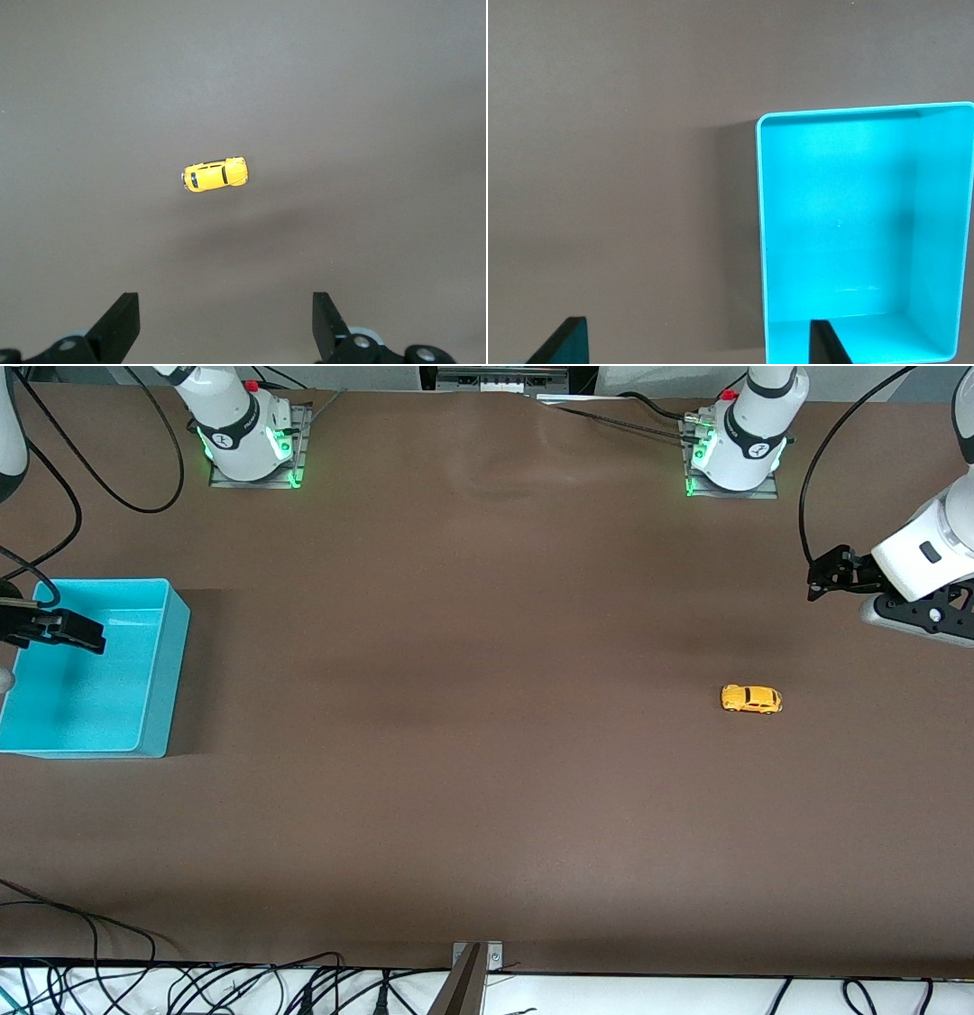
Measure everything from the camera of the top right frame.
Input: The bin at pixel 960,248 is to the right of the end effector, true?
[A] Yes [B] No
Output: [A] Yes
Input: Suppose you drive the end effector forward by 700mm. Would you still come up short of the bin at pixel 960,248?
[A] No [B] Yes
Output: [A] No
